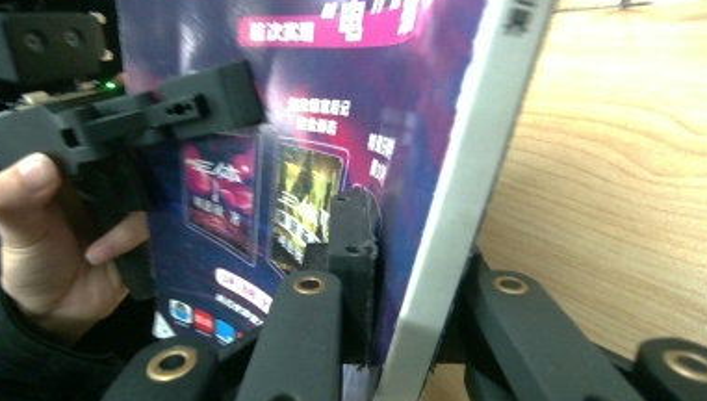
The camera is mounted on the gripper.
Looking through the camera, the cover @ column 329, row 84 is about 13.6 cm away.
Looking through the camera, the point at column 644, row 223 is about 16.2 cm away.
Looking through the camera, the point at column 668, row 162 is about 17.2 cm away.
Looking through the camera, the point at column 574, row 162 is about 20.0 cm away.
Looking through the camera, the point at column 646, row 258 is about 15.4 cm away.
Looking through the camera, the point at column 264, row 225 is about 17.0 cm away.
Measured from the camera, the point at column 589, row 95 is 22.1 cm away.
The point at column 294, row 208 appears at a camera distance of 15.9 cm.
